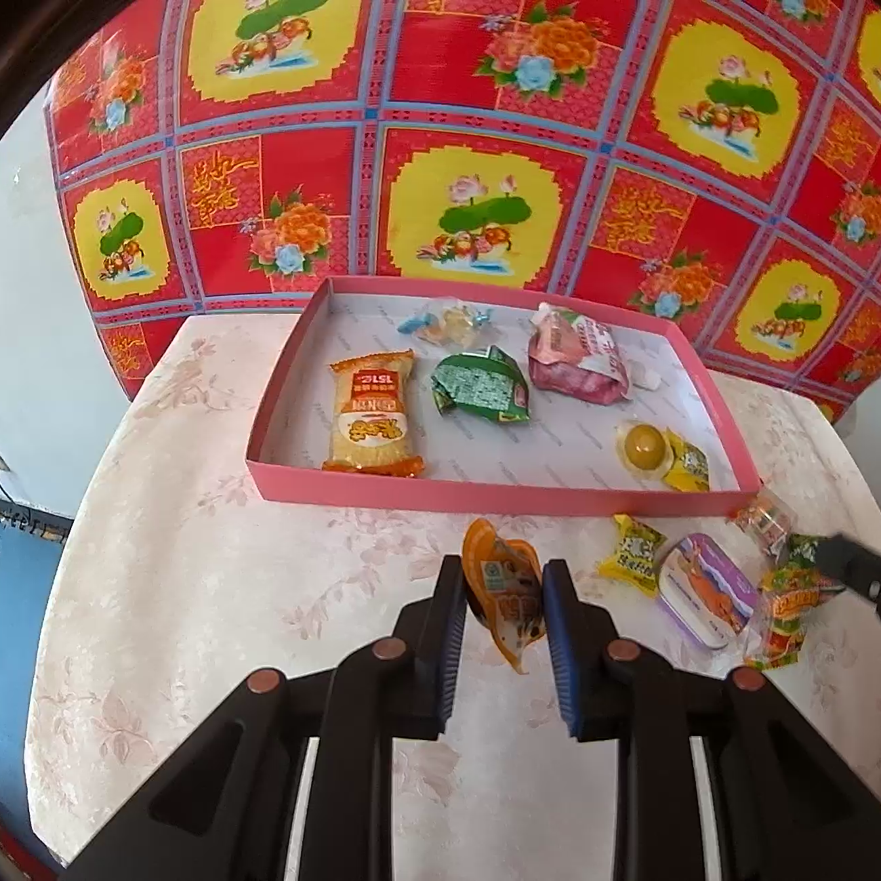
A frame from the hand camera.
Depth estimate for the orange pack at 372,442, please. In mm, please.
192 mm.
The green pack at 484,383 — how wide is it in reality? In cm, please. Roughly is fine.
Roughly 5 cm.
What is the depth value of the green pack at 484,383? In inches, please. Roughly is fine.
I'd estimate 9 in.
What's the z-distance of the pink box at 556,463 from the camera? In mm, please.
About 237 mm.
